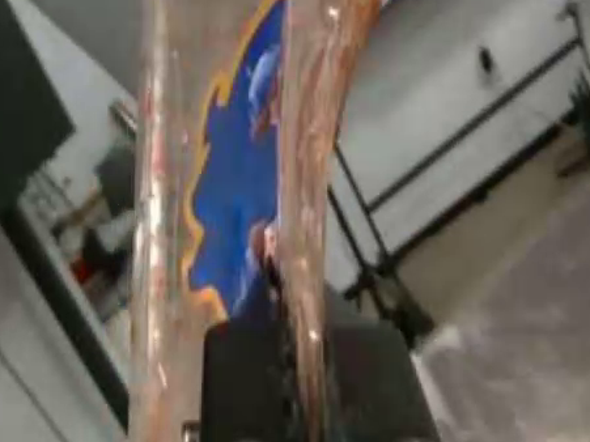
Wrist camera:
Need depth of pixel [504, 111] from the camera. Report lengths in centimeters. That's 303.1 centimeters.
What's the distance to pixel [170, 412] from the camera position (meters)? 0.152 meters.
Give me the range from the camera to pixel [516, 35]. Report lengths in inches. Somewhere near 117.4 inches.
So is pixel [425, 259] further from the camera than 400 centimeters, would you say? No.
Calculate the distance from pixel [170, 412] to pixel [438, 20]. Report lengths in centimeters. approx 290.4 centimeters
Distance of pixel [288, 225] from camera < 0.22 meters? Yes.
